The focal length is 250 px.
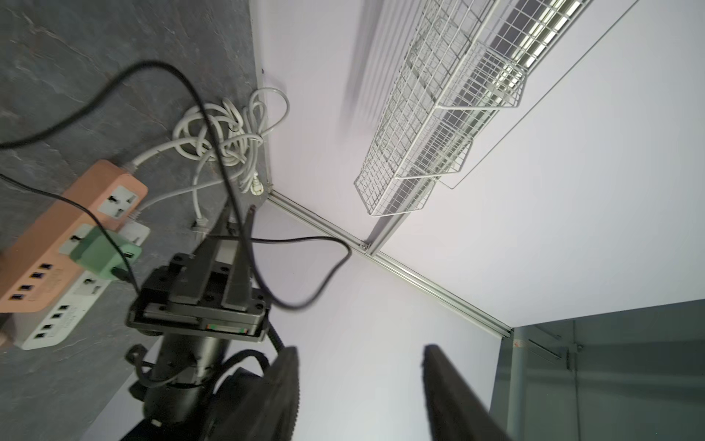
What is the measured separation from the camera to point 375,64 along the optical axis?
0.42 meters

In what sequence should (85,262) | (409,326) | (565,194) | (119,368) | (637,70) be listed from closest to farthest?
(85,262)
(637,70)
(565,194)
(119,368)
(409,326)

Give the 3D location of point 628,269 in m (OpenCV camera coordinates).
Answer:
(0.542, 0.096, 0.491)

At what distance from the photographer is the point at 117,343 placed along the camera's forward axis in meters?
0.46

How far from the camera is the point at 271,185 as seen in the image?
82.3cm

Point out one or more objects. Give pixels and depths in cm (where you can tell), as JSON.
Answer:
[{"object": "green charger", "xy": [107, 255], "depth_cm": 26.6}, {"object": "orange power strip", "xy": [64, 236], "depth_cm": 25.5}, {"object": "black cable", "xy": [322, 238]}]

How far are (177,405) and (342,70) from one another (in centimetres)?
47.9

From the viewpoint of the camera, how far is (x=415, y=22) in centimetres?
35.7

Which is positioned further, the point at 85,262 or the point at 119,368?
the point at 119,368

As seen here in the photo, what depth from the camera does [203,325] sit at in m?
0.19

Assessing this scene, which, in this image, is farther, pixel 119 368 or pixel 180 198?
pixel 119 368

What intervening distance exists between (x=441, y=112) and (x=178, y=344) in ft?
1.42

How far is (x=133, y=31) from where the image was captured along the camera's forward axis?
253mm

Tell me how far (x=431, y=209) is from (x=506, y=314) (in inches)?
19.85

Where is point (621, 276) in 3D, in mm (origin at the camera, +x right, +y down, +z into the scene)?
(553, 116, 514)

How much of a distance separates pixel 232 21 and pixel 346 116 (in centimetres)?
23.6

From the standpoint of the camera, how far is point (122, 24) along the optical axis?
0.24 m

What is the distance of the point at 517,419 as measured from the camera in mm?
2322
